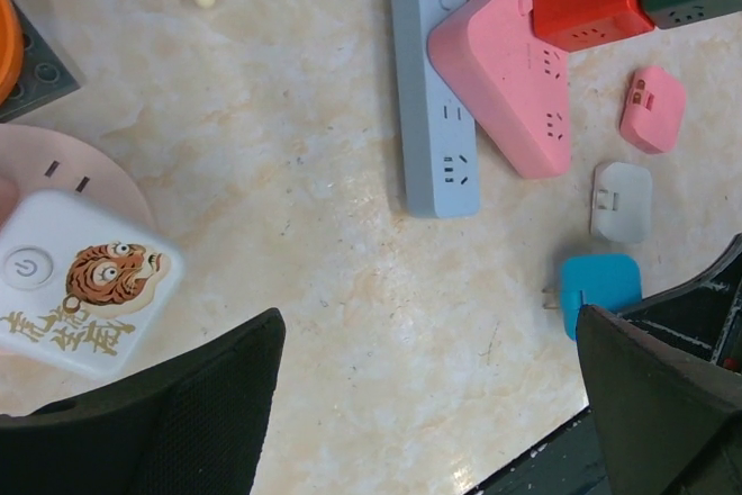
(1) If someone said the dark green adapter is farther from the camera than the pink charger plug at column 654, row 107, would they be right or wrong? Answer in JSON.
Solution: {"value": "wrong"}
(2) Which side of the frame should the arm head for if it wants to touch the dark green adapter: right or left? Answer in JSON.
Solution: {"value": "right"}
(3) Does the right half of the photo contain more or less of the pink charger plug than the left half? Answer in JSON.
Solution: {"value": "more"}
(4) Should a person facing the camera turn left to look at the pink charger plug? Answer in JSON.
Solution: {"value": "yes"}
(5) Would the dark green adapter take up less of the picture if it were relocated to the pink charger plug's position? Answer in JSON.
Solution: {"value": "yes"}
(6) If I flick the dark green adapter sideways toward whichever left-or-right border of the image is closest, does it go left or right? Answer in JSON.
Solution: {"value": "right"}
